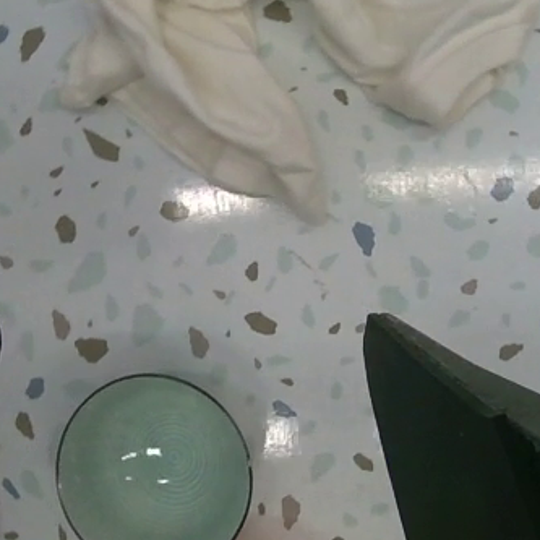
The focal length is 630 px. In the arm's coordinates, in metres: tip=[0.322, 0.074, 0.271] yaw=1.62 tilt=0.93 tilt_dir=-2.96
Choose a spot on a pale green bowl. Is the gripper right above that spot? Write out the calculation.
Pale green bowl: pixel (151, 458)
Where the gripper would land: (266, 283)
Gap right in the picture ≈ -0.071 m
Gap up in the picture ≈ -0.110 m
Picture right, in the arm's axes = (cos(yaw), sin(yaw)) = (cos(1.62), sin(1.62)) = (-0.049, 0.999)
Picture up, in the arm's axes = (-sin(yaw), cos(yaw)) = (-0.999, -0.049)
Move = gap right * picture right + gap up * picture up = -0.071 * (-0.049, 0.999) + (-0.110) * (-0.999, -0.049) = (0.113, -0.066) m
Goal = tip + move = (0.322, 0.074) + (0.113, -0.066) = (0.435, 0.008) m
Distance to move = sqrt(0.113^2 + (-0.066)^2) = 0.131 m
Lined up (within 0.02 m)? 0.131 >= 0.02, so no
